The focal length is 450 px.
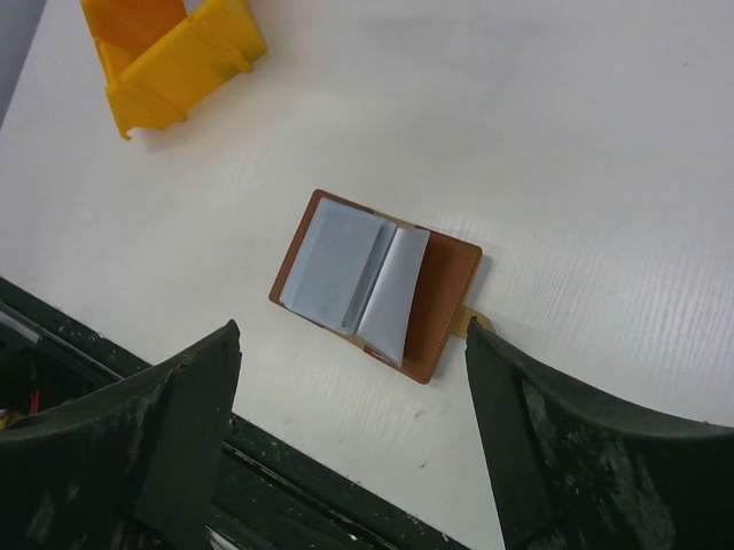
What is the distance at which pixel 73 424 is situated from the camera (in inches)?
2.90

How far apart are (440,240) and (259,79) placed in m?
0.25

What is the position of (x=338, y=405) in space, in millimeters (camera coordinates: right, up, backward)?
(-25, -101, -355)

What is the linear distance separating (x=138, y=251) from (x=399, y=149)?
292 millimetres

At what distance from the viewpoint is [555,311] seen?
0.996ft

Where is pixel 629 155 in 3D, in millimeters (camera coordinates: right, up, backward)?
(174, 82, -300)

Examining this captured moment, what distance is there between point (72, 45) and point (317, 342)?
51.5cm

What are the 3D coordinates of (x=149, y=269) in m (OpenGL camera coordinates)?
(-0.223, 0.008, -0.453)

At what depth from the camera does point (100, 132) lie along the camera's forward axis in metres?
0.52

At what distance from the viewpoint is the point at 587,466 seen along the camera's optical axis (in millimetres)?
66

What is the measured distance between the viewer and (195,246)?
434 mm

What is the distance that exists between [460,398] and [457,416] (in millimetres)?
13

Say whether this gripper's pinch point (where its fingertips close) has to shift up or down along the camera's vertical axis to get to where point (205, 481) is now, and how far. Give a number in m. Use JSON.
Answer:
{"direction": "down", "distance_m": 0.034}

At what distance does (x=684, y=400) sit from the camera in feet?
0.88

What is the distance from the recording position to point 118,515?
0.08 meters

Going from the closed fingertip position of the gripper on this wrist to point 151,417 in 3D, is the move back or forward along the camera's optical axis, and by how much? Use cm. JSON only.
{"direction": "back", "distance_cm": 6.1}

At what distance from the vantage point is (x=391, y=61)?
0.38 m

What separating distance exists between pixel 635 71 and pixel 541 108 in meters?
0.06

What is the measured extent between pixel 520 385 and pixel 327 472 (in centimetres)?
29.6

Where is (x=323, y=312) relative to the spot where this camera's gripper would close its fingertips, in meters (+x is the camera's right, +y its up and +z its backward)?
(-0.030, -0.008, -0.206)

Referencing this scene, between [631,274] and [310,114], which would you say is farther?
[310,114]

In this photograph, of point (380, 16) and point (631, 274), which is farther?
point (380, 16)

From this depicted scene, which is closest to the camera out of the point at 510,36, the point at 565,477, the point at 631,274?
the point at 565,477

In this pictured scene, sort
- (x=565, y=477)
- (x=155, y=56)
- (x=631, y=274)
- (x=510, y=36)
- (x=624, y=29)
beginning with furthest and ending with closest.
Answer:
(x=155, y=56) > (x=510, y=36) > (x=624, y=29) > (x=631, y=274) > (x=565, y=477)

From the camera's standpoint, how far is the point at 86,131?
0.53 meters

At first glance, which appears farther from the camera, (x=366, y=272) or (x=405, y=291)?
(x=366, y=272)

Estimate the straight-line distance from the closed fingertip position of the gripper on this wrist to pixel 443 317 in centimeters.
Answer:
17.3
